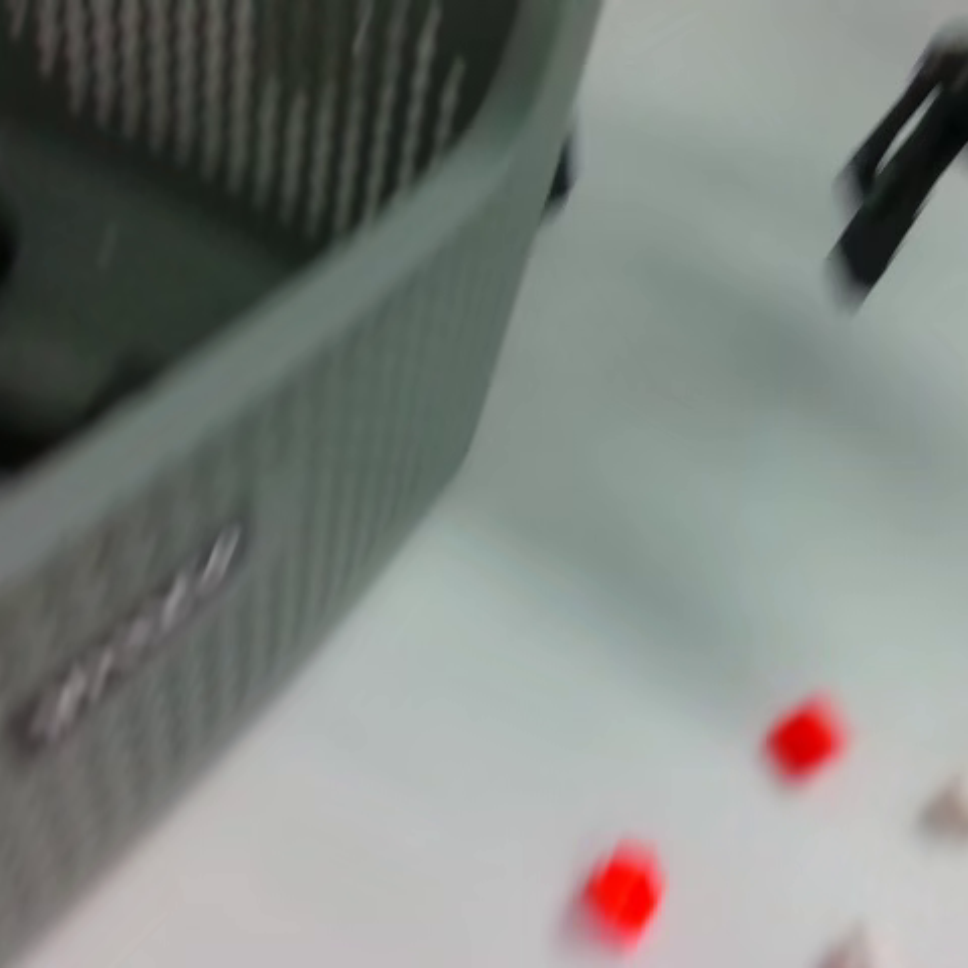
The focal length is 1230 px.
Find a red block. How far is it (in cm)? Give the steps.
Location: (807, 737)
Opposite edges: (789, 714), (826, 764)
Apparent size = √((826 - 789)² + (764 - 714)²) = 62 px
Actual size ≈ 1.6 cm
Distance = focal length × actual size / apparent size = 1230 × 1.6 / 62 = 31.7 cm
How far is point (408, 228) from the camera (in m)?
0.206
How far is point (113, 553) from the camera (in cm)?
18.8
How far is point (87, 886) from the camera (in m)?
0.269
